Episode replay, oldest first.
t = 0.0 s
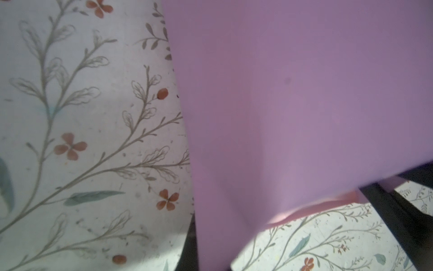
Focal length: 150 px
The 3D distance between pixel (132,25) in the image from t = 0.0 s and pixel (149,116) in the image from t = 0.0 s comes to 5.2 centimetres.
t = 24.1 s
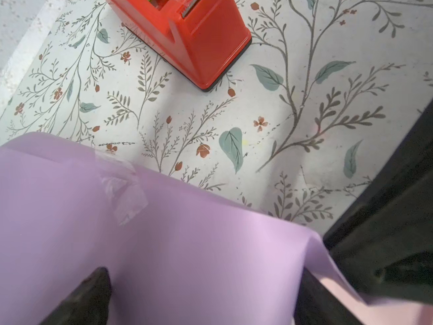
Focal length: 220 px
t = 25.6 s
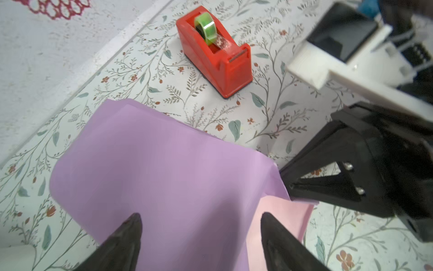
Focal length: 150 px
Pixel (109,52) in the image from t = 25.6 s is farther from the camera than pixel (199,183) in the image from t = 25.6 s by 22.1 centimetres.
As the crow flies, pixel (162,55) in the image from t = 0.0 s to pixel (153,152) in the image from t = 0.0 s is 5.8 centimetres.
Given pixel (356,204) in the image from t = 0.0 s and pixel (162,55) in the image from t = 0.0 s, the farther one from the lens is pixel (356,204) in the image from t = 0.0 s.
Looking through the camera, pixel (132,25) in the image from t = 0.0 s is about 9.1 centimetres away.
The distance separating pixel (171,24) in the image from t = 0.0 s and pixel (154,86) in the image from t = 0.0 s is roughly 3.8 centimetres.
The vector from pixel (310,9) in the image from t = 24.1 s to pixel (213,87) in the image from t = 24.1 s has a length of 9.6 centimetres.
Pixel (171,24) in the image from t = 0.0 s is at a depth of 9.7 centimetres.
